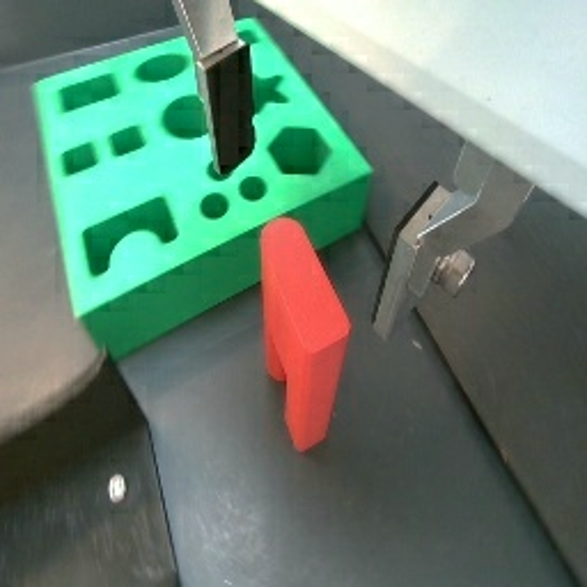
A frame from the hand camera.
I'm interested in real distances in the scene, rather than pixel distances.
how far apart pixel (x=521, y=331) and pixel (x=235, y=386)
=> 0.193 meters.
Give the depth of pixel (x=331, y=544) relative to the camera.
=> 0.211 meters.
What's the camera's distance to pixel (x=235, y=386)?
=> 0.256 meters.
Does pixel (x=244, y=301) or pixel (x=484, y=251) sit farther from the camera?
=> Pixel (x=244, y=301).
